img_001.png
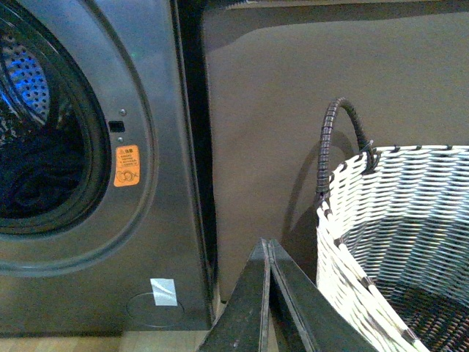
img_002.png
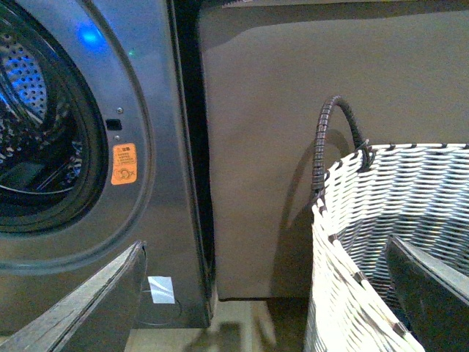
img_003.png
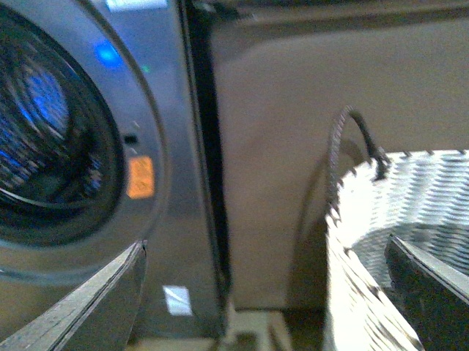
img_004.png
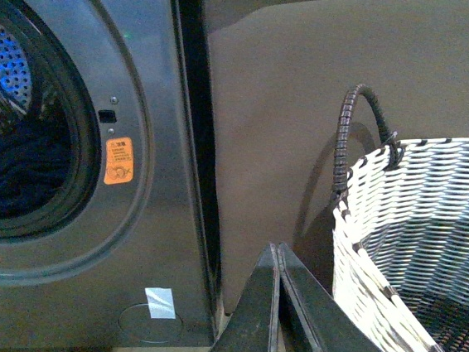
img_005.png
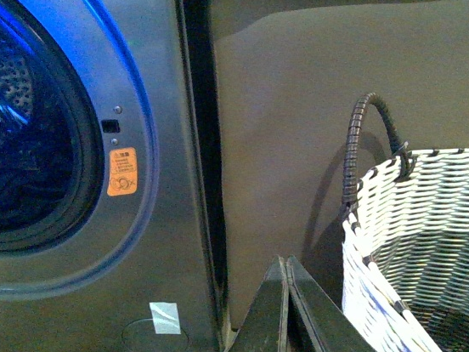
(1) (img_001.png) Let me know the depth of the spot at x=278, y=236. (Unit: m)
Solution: 0.489m
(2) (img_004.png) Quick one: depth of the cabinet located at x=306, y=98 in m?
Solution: 0.374m
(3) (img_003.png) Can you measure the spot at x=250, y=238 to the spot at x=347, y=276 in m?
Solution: 0.271m
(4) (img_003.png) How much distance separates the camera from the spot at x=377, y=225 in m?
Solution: 0.431m
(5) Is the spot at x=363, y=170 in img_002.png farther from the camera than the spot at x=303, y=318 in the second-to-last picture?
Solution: yes
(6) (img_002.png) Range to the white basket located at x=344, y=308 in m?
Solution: 0.221m
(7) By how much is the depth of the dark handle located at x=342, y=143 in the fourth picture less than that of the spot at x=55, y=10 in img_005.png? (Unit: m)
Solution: 0.055m
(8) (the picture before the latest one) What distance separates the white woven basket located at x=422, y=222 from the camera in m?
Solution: 0.449m
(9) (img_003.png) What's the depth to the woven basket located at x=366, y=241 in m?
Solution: 0.437m
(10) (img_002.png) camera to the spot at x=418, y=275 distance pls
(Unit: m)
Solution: 0.082m
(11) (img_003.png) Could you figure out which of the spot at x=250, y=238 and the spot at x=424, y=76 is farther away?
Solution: the spot at x=250, y=238
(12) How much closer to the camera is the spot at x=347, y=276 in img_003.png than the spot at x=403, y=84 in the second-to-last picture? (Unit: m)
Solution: 0.134m
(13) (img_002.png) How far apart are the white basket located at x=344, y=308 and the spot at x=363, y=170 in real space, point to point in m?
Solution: 0.214m
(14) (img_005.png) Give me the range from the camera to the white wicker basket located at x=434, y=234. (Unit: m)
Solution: 0.439m
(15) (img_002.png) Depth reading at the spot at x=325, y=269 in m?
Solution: 0.251m
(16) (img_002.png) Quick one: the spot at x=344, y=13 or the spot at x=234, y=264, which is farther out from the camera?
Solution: the spot at x=234, y=264
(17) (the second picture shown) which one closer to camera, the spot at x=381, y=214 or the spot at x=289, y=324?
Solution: the spot at x=381, y=214
